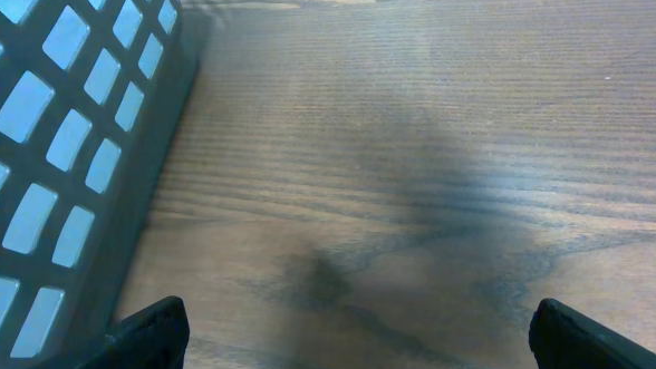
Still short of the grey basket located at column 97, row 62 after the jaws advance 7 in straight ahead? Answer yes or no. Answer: no
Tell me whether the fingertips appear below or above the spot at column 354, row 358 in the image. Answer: above
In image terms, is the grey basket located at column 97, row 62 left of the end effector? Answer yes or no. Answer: yes
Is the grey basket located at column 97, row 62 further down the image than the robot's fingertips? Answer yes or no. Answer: no
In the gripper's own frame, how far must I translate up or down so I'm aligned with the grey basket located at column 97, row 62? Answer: 2.1 in up
